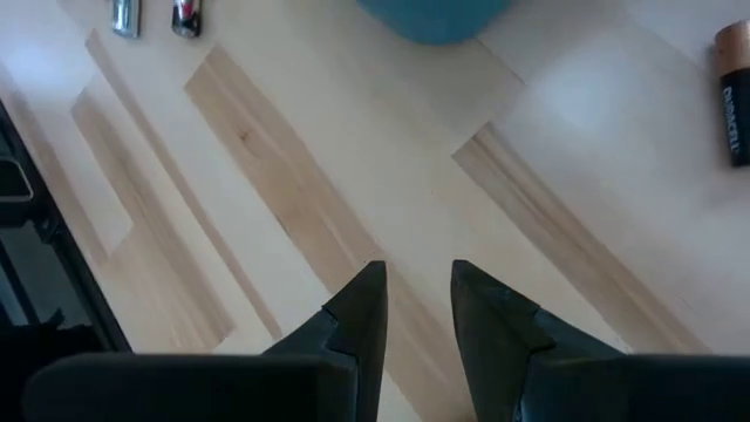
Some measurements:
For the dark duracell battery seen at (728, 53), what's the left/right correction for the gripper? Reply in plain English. Probably 10.8cm right.
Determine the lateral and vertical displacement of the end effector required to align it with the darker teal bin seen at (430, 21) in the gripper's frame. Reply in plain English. Go 0.9cm right and 7.3cm up.
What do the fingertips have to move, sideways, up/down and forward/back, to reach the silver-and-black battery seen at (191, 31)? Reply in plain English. I'd say 12.2cm left, 7.9cm up and 15.5cm forward.
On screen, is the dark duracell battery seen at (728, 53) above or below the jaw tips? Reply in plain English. In the photo, the dark duracell battery seen at (728, 53) is above the jaw tips.
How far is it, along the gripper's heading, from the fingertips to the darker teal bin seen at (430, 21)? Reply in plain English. 6.4cm along the approach axis.
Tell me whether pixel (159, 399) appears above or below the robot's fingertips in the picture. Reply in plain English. In the picture, pixel (159, 399) is below the robot's fingertips.
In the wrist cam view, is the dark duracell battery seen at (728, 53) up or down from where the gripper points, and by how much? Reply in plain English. 6.2cm up.
